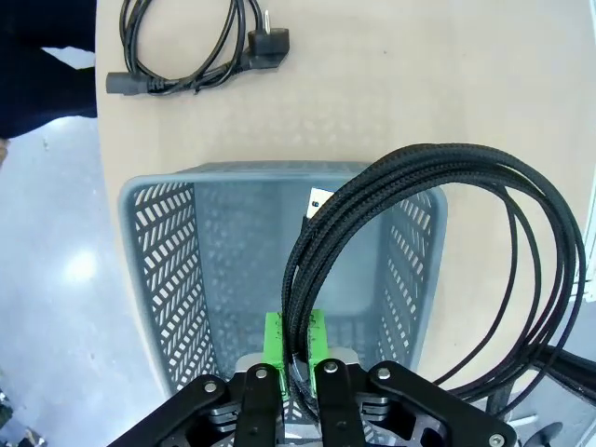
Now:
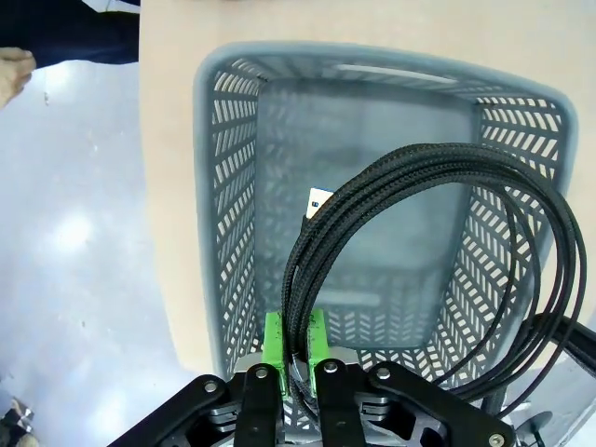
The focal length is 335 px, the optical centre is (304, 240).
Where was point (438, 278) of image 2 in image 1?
[368, 325]
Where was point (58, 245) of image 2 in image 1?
[64, 283]
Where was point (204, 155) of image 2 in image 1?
[133, 256]
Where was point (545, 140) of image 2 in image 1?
[424, 213]
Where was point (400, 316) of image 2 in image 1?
hidden
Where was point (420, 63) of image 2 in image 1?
[272, 178]
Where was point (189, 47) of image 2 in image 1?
[136, 142]
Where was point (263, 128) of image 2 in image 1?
[200, 209]
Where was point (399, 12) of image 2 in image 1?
[304, 93]
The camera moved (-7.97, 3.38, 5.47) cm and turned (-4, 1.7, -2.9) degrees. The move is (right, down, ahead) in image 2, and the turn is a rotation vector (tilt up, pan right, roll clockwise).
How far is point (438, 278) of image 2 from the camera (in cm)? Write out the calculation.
In image 1: (368, 325)
Lens distortion: too large to triangulate
Estimated depth ≈ 33.0 cm
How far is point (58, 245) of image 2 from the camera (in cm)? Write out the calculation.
In image 1: (64, 283)
Lens distortion: too large to triangulate
Estimated depth ≈ 125.3 cm
